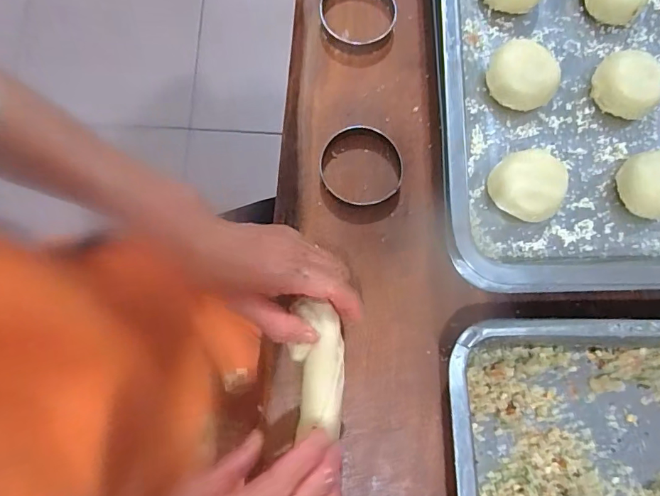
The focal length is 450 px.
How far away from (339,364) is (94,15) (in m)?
1.307

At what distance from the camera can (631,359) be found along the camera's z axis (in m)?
0.331

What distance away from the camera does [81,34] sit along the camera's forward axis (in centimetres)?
123.7

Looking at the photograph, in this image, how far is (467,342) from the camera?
307mm

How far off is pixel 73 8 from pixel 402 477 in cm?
138.1

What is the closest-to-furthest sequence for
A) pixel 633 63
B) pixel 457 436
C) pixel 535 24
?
pixel 457 436 < pixel 633 63 < pixel 535 24

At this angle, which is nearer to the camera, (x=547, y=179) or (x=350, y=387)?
(x=547, y=179)

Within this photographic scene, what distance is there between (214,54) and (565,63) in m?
1.065

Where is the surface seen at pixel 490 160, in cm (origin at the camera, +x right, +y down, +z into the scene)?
(12.5, -6.8, 33.7)

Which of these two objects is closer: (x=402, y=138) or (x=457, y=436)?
(x=457, y=436)

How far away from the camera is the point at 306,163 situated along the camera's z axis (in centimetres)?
37.3

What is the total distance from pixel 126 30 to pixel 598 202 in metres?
1.307

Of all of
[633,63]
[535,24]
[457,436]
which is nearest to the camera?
[457,436]

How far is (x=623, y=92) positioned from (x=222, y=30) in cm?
112.7

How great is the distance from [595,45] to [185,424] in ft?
1.578

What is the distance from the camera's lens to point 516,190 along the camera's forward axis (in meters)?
0.309

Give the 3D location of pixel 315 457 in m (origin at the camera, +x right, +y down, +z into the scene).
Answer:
(-0.008, 0.132, 0.287)

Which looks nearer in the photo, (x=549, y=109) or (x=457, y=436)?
(x=457, y=436)

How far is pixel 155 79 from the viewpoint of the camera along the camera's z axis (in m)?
1.260

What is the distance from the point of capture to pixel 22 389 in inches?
8.97

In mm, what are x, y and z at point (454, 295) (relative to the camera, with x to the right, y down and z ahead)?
(101, 38, 353)

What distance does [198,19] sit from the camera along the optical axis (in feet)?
4.062

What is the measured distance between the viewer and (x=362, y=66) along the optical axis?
0.390m
